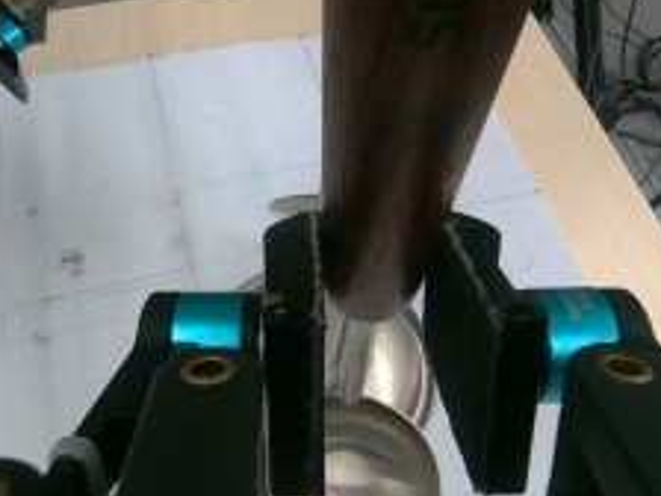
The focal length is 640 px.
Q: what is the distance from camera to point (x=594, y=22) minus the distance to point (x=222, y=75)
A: roughly 82 cm
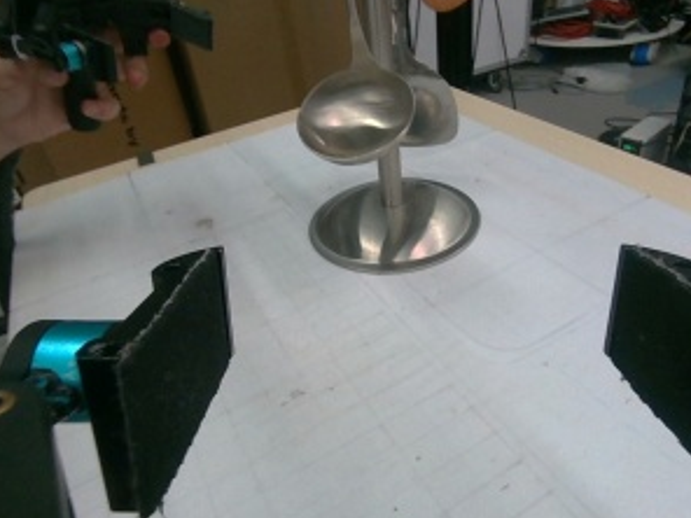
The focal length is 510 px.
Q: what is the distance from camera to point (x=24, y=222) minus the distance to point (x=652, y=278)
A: roughly 46 cm
